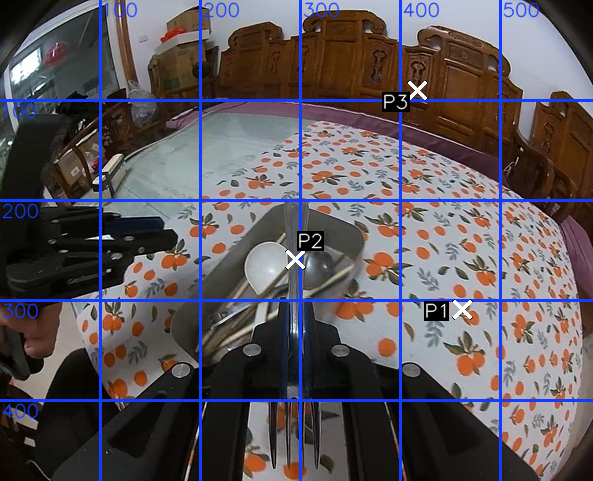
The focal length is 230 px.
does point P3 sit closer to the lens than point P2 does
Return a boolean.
false

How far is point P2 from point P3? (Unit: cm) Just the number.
124.9

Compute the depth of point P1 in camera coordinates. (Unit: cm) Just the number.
22.6

